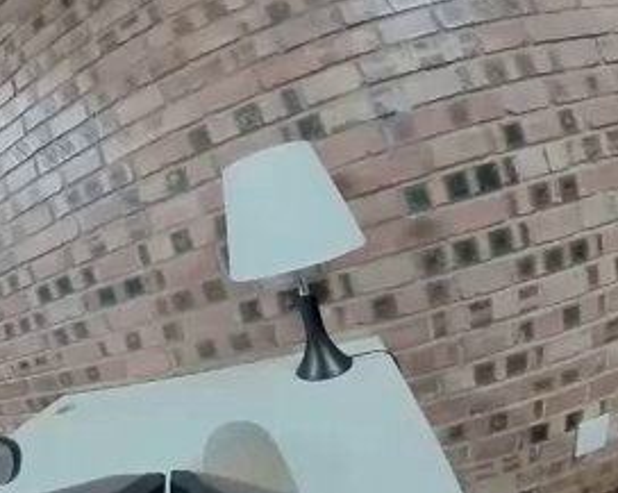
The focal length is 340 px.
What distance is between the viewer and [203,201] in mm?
668

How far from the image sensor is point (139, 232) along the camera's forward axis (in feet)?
2.19

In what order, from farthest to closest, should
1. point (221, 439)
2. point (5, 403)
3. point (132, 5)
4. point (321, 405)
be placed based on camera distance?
point (5, 403) > point (132, 5) > point (321, 405) > point (221, 439)

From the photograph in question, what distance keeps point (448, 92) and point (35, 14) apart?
37.60 inches

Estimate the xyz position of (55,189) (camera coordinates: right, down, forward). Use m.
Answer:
(-0.571, -0.159, 0.659)

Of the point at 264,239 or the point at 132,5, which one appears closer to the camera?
the point at 264,239

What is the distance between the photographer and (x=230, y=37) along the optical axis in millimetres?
647

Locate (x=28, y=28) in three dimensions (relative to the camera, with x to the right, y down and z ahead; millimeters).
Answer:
(-638, -609, 626)

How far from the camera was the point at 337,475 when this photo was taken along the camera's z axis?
0.32m

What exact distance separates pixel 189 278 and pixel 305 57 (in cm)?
48.9

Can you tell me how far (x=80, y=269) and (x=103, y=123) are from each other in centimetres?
34.2

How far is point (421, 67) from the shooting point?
658 mm

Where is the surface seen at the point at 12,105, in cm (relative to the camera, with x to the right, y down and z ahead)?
(-70.1, -40.6, 64.0)

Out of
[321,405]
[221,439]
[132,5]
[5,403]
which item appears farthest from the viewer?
[5,403]

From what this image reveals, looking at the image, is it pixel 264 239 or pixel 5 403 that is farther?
pixel 5 403

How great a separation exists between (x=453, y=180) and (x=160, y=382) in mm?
718

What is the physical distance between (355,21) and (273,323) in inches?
23.81

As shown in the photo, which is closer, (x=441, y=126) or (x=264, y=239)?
(x=264, y=239)

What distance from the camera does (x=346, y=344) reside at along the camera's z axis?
67.8 centimetres

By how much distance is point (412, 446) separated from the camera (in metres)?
0.34

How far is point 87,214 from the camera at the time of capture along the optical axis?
0.66m

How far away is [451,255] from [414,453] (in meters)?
0.42

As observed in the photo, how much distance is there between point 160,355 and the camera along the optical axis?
2.255 ft
